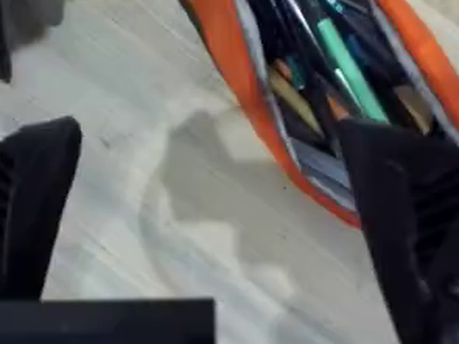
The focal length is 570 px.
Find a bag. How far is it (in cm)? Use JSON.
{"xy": [294, 14], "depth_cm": 34.9}
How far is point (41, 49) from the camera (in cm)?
41.4
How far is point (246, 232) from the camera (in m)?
0.400
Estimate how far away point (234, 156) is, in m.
0.400
